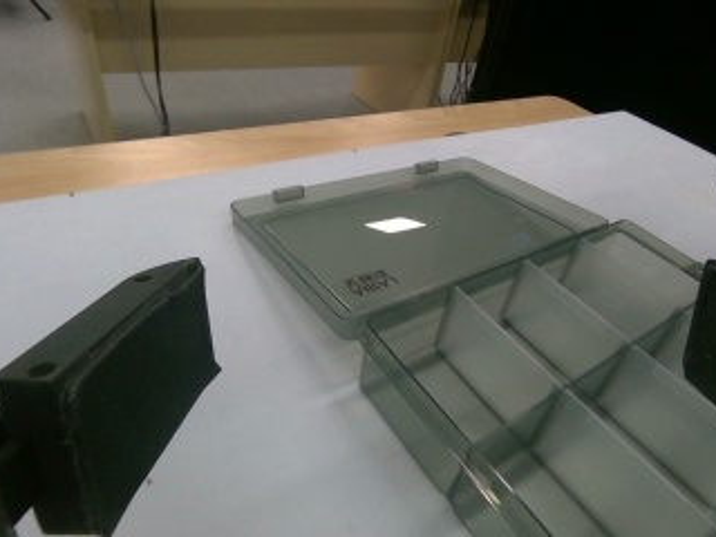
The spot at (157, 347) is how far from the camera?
77 millimetres
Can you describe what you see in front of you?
A greenish-grey see-through plastic organiser lies open on a white surface, with its divided compartments in view. Dark gripper fingers show at the left and right edges. Behind it there is a strip of light wood, with pale wooden furniture and hanging cables in the background.
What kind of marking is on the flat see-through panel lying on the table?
Small dark printed lettering
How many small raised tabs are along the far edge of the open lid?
Two
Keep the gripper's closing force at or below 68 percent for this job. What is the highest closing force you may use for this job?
68 percent
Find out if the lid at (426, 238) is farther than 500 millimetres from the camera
no
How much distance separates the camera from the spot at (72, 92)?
1958 millimetres
